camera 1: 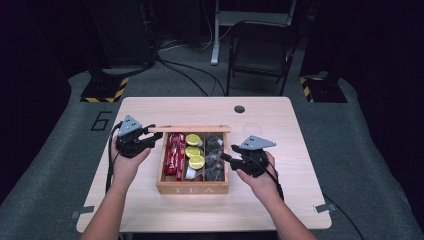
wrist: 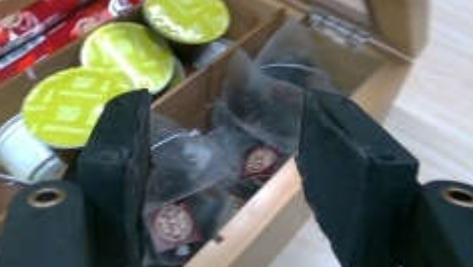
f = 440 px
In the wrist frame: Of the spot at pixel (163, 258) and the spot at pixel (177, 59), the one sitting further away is the spot at pixel (177, 59).
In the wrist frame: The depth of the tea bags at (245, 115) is 23 centimetres.
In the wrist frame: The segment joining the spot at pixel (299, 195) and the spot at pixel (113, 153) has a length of 14 centimetres.
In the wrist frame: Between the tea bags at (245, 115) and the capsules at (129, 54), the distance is 8 centimetres.
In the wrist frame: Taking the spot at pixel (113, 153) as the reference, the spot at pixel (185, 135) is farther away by 13 centimetres.
